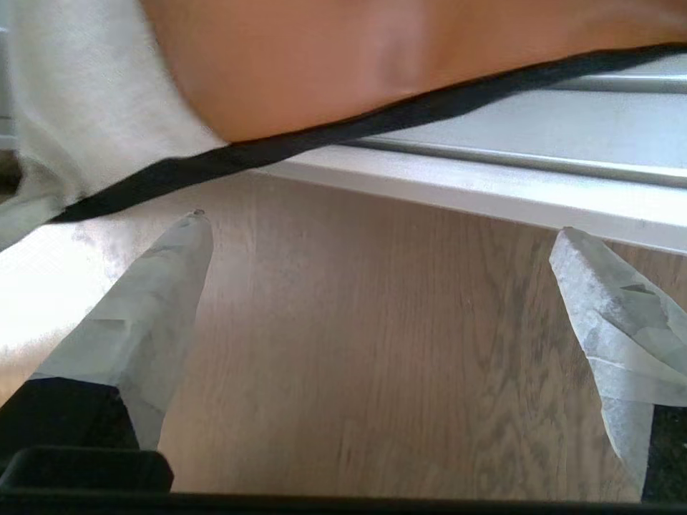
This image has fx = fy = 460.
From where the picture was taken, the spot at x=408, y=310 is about 36cm away.
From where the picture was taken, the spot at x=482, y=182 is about 25cm away.
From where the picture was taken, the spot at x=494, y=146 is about 24cm away.
